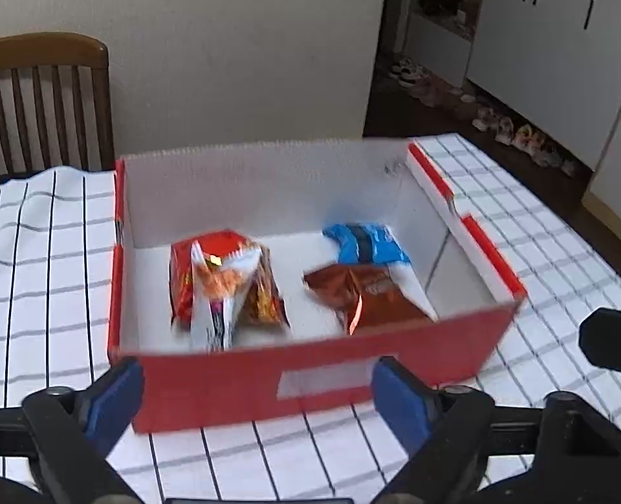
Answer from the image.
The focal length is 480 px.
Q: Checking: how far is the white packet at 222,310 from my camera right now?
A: 32.7 cm
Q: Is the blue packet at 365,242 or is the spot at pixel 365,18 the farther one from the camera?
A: the spot at pixel 365,18
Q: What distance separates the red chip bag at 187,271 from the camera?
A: 37.8 cm
